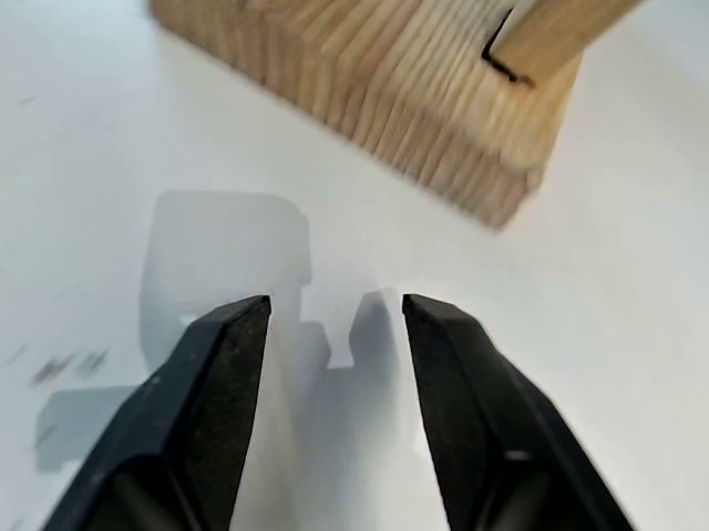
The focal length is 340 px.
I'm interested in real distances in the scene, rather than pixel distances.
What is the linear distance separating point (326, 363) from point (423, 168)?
0.268 ft

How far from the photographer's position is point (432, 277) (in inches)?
4.85

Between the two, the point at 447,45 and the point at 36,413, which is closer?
the point at 36,413

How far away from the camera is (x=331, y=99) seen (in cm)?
12.1

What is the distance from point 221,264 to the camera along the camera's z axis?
4.21 inches

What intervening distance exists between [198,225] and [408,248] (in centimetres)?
7.2

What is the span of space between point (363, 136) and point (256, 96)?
0.043m

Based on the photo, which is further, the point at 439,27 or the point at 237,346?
the point at 439,27

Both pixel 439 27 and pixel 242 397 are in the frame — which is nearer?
pixel 242 397

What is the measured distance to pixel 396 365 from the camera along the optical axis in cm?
11.0

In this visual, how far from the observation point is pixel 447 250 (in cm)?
12.8

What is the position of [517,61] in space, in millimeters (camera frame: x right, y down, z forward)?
(65, -86, 129)

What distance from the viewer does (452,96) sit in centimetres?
11.8

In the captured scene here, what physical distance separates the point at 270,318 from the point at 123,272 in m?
0.044

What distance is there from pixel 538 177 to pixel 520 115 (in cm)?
2.6

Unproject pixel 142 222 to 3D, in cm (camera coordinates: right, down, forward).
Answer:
(-6.4, -1.9, 10.5)

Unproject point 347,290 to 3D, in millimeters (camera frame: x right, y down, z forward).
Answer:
(-1, 2, 115)

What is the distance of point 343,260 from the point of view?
0.385 ft

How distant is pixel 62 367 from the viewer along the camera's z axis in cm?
8.7

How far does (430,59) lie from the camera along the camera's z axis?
121 mm

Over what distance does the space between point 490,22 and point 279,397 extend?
16.7 cm
